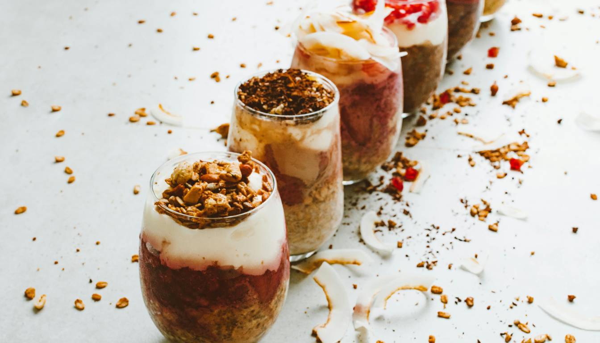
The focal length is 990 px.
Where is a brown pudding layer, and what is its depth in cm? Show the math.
Location: (421, 73)
Endpoints: (410, 112), (429, 43)
Span in pixels = sqrt((429 - 410)**2 + (112 - 43)**2) = 72 px
True span ~ 5.2 cm
Depth = focal length * true span / span in pixels = 990 * 5.2 / 72 = 71.5 cm
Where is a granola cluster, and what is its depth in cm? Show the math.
Location: (212, 190)
Endpoints: (155, 203), (268, 180)
Span in pixels = sqrt((268 - 155)**2 + (203 - 180)**2) = 115 px
True span ~ 5.7 cm
Depth = focal length * true span / span in pixels = 990 * 5.7 / 115 = 49.1 cm
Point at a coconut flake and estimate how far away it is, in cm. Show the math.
Location: (333, 259)
Endpoints: (291, 265), (369, 256)
Span in pixels = sqrt((369 - 291)**2 + (265 - 256)**2) = 79 px
True span ~ 4.7 cm
Depth = focal length * true span / span in pixels = 990 * 4.7 / 79 = 58.9 cm
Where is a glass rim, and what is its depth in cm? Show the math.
Location: (212, 152)
Endpoints: (150, 181), (276, 189)
Span in pixels = sqrt((276 - 150)**2 + (189 - 181)**2) = 126 px
True span ~ 6.6 cm
Depth = focal length * true span / span in pixels = 990 * 6.6 / 126 = 51.9 cm
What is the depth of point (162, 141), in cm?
69.5
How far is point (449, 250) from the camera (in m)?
0.60
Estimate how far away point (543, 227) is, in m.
0.62
